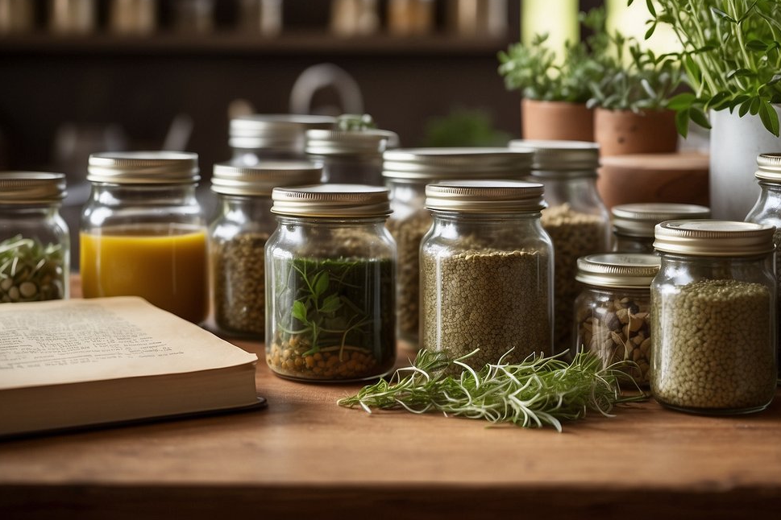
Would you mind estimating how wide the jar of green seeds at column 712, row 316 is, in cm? Approximately 7.8 centimetres
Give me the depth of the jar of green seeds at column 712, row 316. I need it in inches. Approximately 38.2 inches
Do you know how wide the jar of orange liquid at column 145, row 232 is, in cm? Approximately 9.9 centimetres
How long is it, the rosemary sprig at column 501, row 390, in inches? Approximately 7.8 inches
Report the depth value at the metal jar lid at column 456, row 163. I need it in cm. Approximately 117.1 centimetres
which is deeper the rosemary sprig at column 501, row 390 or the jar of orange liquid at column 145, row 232 The jar of orange liquid
